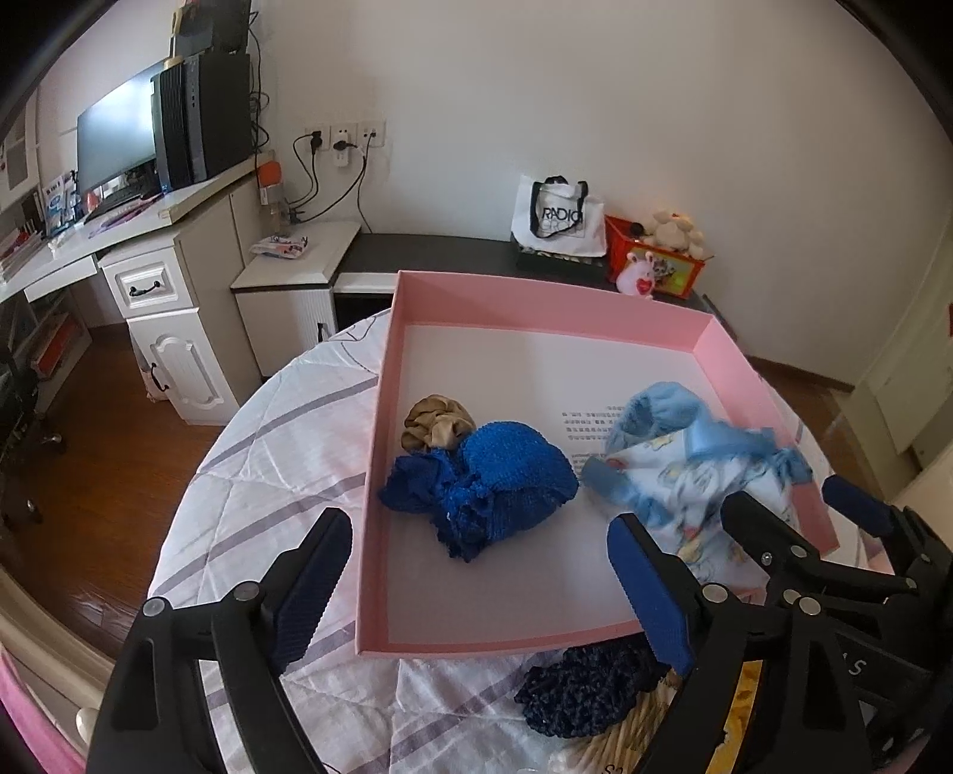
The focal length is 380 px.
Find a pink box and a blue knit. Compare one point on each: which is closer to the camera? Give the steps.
Pink box: at (536, 301), depth: about 29.8 cm
Blue knit: at (495, 483), depth: about 16.2 cm
Comparison: 16.2 < 29.8
Closer to the camera: blue knit
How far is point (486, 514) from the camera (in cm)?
16.3
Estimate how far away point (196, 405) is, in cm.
94.8
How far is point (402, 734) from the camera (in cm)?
12.3
